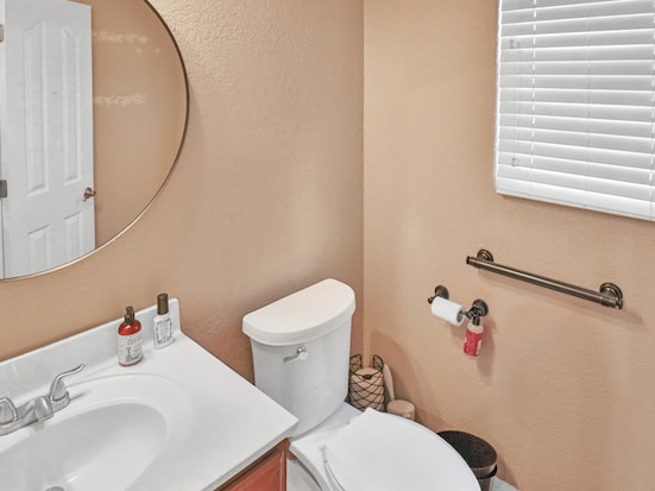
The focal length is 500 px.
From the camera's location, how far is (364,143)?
1974mm

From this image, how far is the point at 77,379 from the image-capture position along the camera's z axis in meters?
1.23

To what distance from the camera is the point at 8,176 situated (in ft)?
3.60

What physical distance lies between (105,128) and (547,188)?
48.3 inches

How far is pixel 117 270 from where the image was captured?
1322mm

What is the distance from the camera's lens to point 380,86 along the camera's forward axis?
73.9 inches

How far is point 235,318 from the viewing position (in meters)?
1.64

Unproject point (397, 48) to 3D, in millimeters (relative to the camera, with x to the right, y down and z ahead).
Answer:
(251, -705, 1791)

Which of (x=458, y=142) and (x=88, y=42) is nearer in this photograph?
(x=88, y=42)

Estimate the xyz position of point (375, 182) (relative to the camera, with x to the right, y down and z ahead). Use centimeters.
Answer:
(19, -25, 198)

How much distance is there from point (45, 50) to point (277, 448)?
101 cm

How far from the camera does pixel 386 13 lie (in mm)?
1803

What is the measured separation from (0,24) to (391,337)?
1622mm

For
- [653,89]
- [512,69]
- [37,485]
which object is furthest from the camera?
[512,69]

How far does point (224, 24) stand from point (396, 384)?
1509 millimetres

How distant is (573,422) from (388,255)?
0.86m

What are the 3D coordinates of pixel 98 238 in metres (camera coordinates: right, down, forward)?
(-0.57, -0.02, 1.25)

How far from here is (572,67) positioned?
1381 mm

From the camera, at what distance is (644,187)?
4.27 feet

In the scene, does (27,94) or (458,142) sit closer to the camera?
(27,94)

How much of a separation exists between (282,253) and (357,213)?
42 cm

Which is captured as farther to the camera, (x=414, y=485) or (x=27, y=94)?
(x=414, y=485)

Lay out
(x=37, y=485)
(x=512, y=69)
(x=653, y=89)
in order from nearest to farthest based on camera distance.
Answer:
(x=37, y=485) → (x=653, y=89) → (x=512, y=69)
